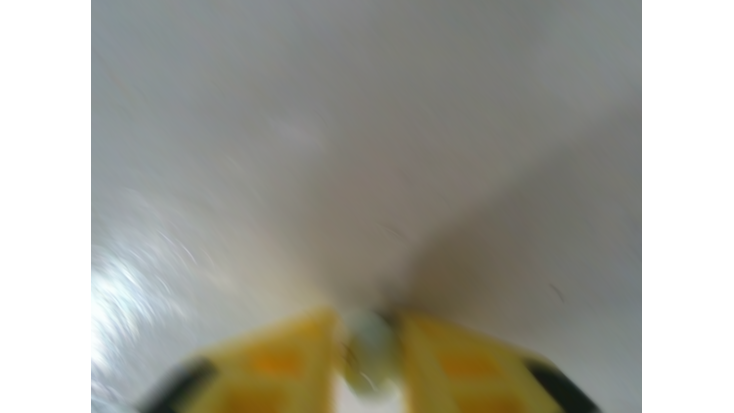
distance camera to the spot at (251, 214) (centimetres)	8.0
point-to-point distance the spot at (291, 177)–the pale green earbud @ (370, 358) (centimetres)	4.7
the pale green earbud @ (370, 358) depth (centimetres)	8.2
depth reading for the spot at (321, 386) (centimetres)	6.0
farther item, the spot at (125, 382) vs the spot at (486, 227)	spot at (125, 382)
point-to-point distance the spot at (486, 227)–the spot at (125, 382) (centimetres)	17.6
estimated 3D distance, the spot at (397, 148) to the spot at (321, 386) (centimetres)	4.5
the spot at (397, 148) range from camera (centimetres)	6.3
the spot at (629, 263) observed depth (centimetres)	6.7
